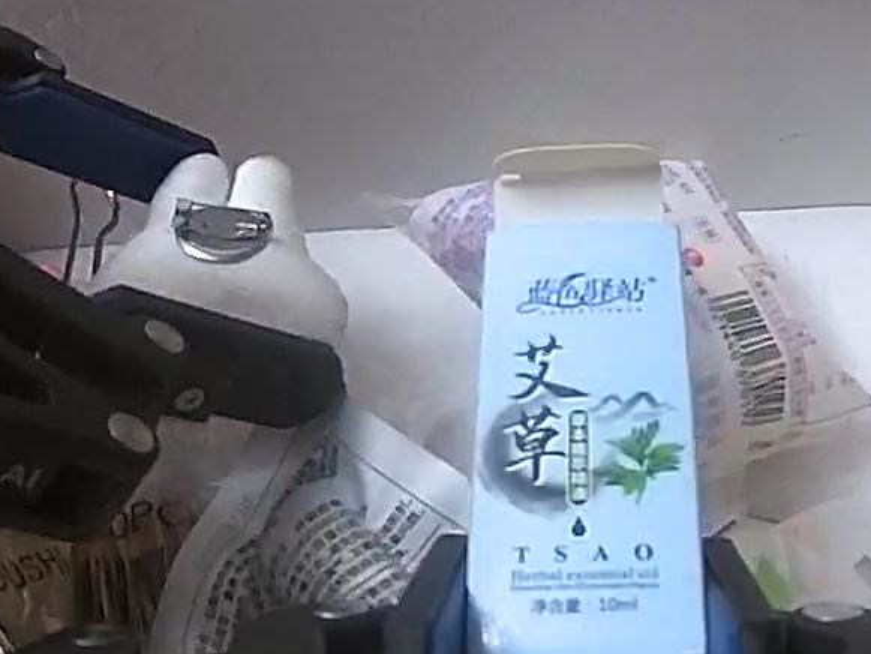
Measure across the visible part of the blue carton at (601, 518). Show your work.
Physical size: about 2.8 cm
Endpoints: (471, 518), (699, 518)
Size in pixels = 699 - 471 = 228 px
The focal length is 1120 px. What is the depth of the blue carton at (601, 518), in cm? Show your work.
Distance = focal length * physical size / size in pixels = 1120 * 2.8 / 228 = 13.8 cm
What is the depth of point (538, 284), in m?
0.15
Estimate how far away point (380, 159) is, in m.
0.28
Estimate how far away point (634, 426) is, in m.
0.14
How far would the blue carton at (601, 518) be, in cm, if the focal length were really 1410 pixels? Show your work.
Distance = focal length * physical size / size in pixels = 1410 * 2.8 / 228 = 17.3 cm
